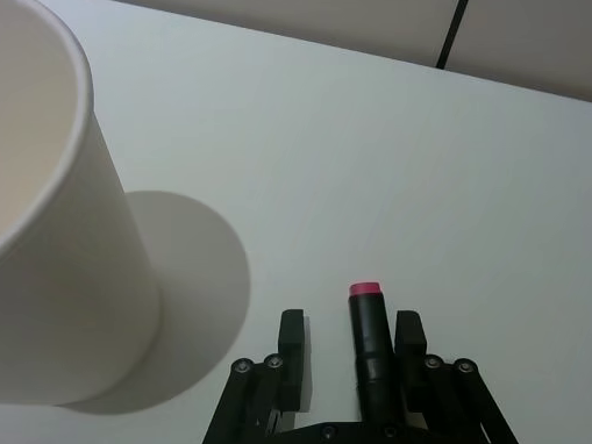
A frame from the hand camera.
(1) What's the z-distance of the spot at (373,124) from the camera?
Solution: 22.0 cm.
(2) How far from the camera would you say the spot at (254,330) is?
Solution: The spot at (254,330) sits about 17.2 cm away.
(3) The spot at (571,179) and the spot at (373,124): distance?
Solution: Just about 9.6 cm.
(4) Please tell me the depth of the spot at (205,400) as seen from the camera.
Solution: That's 16.2 cm.
